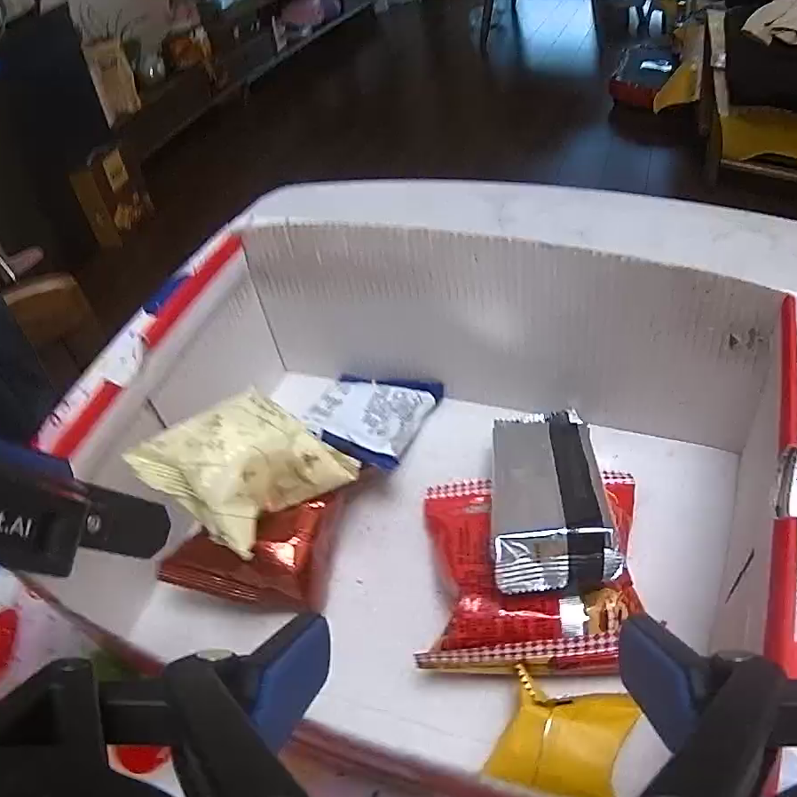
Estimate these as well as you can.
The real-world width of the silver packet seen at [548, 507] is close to 5 centimetres.
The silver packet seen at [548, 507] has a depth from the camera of 26 centimetres.
